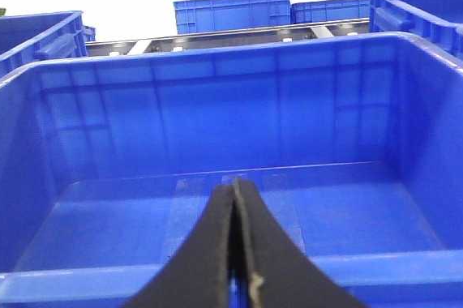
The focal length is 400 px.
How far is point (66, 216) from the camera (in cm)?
45.1
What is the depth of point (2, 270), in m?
0.36
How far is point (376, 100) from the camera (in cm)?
45.9
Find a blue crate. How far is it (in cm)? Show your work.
Location: (263, 10)
Endpoints: (176, 18), (289, 7)
Span in the image = √((289 − 176)² + (18 − 7)²) = 114 px
Actual span ≈ 42.1 cm
Depth = focal length × actual span / span in the image = 400 × 42.1 / 114 = 147.7 cm
